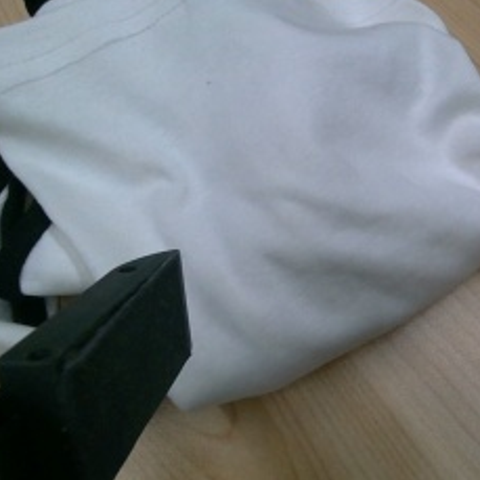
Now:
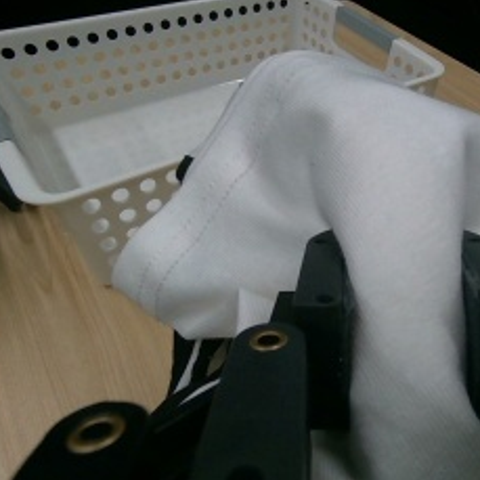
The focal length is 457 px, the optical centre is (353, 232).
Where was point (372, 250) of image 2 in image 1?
moved
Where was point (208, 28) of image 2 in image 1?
out of view
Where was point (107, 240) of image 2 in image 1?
out of view
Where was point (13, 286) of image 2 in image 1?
out of view
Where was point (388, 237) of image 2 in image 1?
moved
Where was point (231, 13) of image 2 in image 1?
out of view
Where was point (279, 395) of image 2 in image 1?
on the gripper
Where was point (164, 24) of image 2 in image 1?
out of view
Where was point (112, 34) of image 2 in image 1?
out of view
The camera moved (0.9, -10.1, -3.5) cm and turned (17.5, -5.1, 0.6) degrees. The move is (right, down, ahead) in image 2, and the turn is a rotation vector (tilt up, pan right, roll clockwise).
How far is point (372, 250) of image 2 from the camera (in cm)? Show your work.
In image 1: it moved, so can't triangulate
Depth by eye ≈ 8.4 cm
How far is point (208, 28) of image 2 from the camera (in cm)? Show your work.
In image 1: out of view, so can't triangulate
Depth by eye ≈ 42.1 cm
